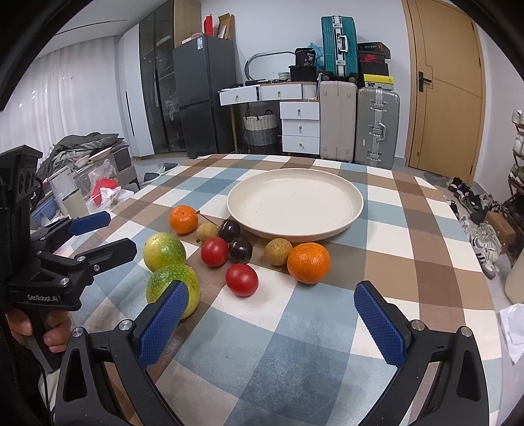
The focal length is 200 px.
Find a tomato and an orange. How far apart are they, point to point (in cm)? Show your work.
Tomato: pixel (241, 279), depth ≈ 19.1 cm
Orange: pixel (308, 262), depth ≈ 19.3 cm
Gap across the image ≈ 6.8 cm
Depth gap = 19.3 - 19.1 = 0.2 cm
Total distance = √(gap across the image² + depth gap²) = √(6.8² + 0.2²) = 6.8 cm
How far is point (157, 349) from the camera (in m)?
0.065
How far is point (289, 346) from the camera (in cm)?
15.5
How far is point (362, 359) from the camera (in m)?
0.134
